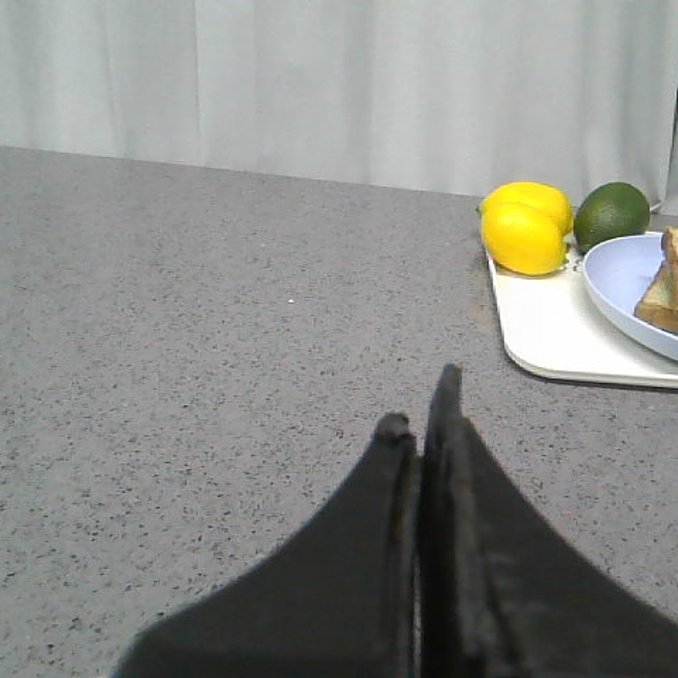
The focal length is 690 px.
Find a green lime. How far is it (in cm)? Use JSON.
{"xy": [612, 211], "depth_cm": 64.3}
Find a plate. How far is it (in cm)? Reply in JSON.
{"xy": [622, 264], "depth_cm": 63.5}
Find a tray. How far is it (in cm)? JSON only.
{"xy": [560, 338], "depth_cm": 53.6}
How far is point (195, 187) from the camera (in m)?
0.728
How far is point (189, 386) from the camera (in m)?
0.442
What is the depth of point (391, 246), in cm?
65.7
